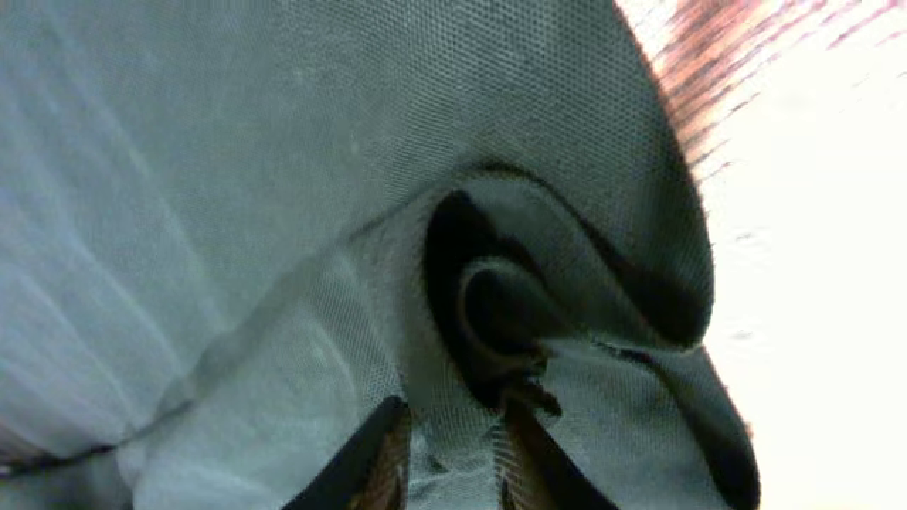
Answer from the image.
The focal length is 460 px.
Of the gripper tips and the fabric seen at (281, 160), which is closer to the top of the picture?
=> the fabric seen at (281, 160)
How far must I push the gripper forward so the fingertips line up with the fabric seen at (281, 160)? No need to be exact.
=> ~0.03 metres
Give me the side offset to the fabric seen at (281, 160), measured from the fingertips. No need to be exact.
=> left: 0.04 metres
